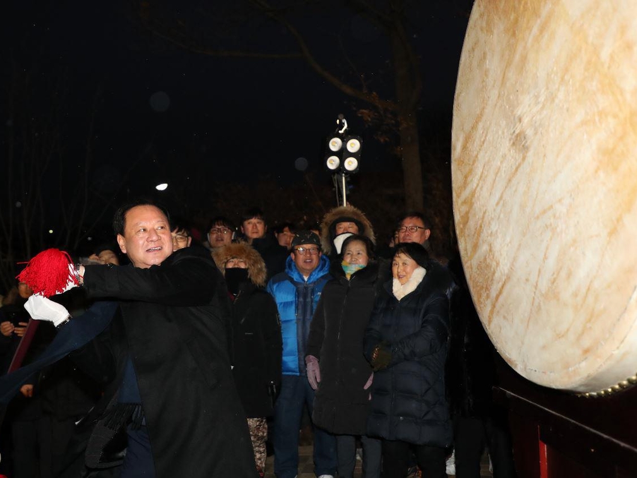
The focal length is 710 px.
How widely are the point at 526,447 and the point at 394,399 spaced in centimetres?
252

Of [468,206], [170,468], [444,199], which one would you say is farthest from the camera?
[444,199]

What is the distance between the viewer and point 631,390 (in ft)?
4.69

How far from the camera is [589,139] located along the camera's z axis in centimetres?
145

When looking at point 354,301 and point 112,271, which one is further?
point 354,301

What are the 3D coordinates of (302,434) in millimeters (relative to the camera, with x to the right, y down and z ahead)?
(-166, 2053, 7473)

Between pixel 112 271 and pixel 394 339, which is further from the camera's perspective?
pixel 394 339

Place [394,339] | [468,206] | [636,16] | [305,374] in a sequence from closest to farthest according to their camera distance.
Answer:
[636,16]
[468,206]
[394,339]
[305,374]

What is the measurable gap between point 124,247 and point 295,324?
300cm

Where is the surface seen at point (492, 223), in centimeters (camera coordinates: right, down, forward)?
(50, -5, 204)

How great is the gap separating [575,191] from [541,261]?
216 mm

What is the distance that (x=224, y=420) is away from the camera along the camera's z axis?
280 centimetres

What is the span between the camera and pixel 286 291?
6.04 m

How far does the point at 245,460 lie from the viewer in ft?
9.25

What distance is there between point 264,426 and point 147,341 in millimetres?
3047

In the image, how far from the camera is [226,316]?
3115mm

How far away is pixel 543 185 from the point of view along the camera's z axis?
5.45 ft

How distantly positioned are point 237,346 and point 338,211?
1.87m

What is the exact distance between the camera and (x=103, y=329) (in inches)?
110

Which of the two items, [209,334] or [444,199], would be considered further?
[444,199]

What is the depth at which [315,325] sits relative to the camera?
5.62 meters

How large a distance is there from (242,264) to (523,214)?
13.9 ft

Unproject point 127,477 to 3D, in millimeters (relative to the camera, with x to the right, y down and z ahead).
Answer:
(-774, 966, 2881)
